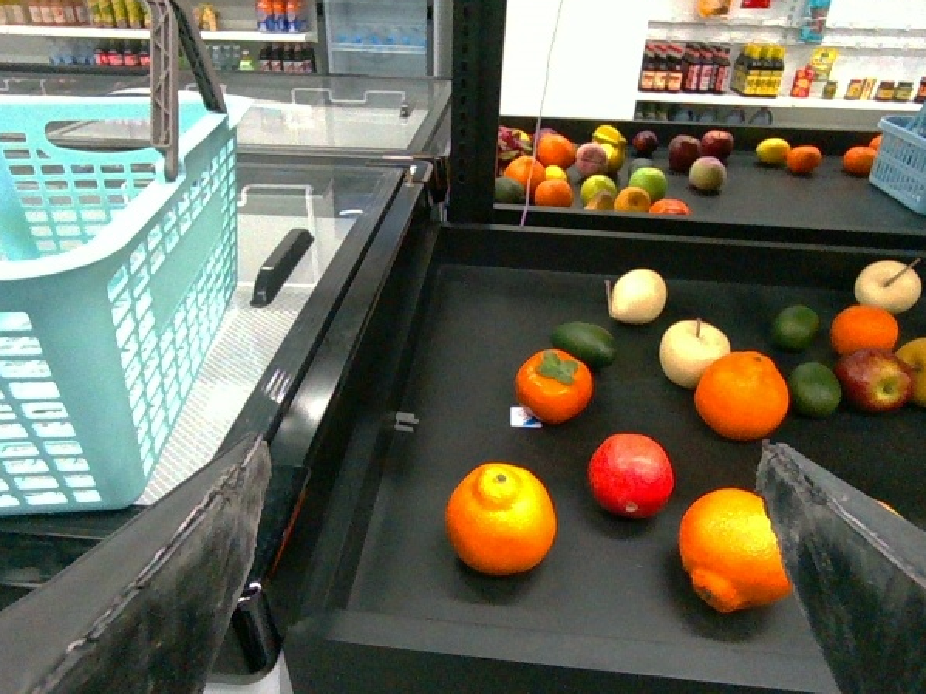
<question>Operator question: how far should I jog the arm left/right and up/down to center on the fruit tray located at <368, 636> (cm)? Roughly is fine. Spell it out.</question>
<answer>left: seven centimetres and down: thirty-two centimetres</answer>
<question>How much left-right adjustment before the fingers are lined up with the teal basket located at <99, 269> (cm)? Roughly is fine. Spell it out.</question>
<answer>left: eighteen centimetres</answer>
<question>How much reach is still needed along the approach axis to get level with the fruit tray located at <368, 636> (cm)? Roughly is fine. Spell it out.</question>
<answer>eighteen centimetres</answer>
